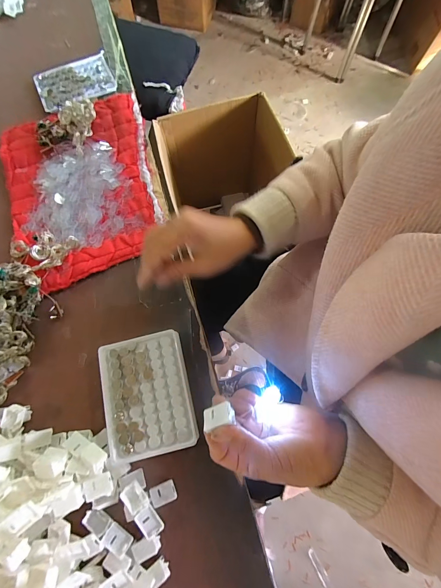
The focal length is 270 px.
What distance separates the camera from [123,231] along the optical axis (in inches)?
15.78

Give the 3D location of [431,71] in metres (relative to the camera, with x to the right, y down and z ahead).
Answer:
(0.135, -0.142, 0.176)

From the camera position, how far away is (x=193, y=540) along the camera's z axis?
0.983ft

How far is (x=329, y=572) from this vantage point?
0.853 metres

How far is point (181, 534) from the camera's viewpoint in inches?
11.82

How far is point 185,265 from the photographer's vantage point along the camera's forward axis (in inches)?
11.97

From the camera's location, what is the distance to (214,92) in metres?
1.450

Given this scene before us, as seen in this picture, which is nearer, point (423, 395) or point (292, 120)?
point (423, 395)

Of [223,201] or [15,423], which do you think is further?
[223,201]

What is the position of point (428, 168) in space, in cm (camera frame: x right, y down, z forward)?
(13.3, -8.0, 17.6)

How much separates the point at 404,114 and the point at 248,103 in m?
0.719

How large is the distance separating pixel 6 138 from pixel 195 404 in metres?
0.513

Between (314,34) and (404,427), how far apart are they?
2.033m

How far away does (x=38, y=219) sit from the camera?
0.408 metres

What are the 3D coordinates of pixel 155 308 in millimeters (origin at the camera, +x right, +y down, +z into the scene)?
(-87, 20, 370)

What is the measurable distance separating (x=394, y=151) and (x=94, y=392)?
387mm

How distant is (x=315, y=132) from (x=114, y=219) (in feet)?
4.342

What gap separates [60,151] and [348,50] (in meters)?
1.724

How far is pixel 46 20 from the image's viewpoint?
54.8 centimetres

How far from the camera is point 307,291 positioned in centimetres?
41.8

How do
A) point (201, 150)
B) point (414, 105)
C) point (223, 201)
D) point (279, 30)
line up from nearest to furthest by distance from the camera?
point (414, 105)
point (201, 150)
point (223, 201)
point (279, 30)

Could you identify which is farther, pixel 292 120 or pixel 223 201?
pixel 292 120

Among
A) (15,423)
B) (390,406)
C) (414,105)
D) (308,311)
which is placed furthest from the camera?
(308,311)
